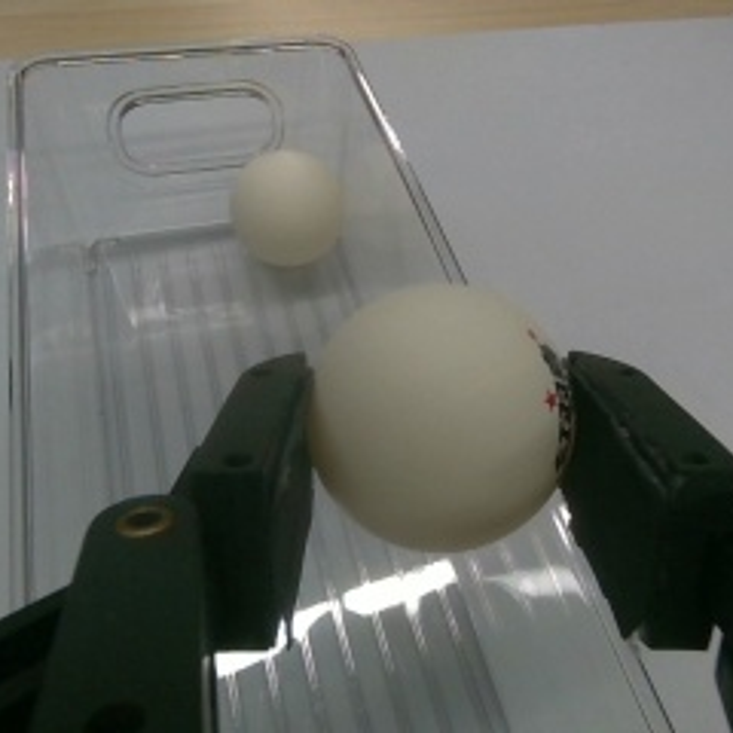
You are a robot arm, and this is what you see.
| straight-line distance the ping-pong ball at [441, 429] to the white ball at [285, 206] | 16.5 centimeters |
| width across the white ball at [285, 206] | 3.6 centimeters |
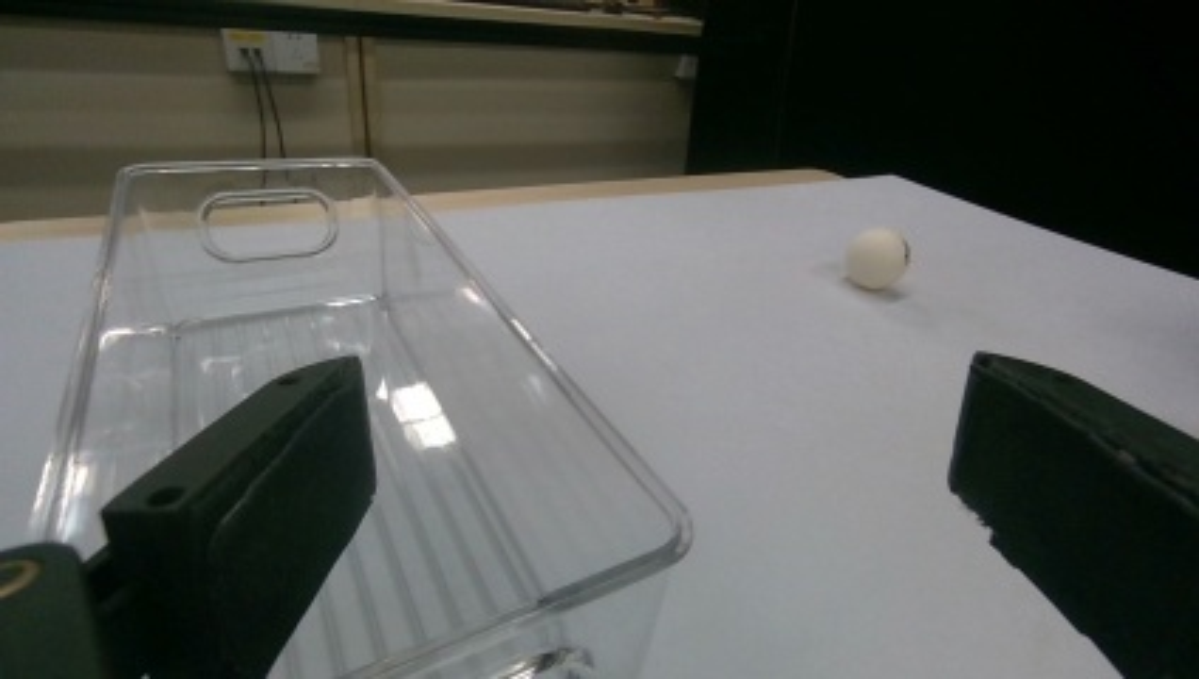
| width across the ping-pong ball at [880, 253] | 3.9 centimeters |
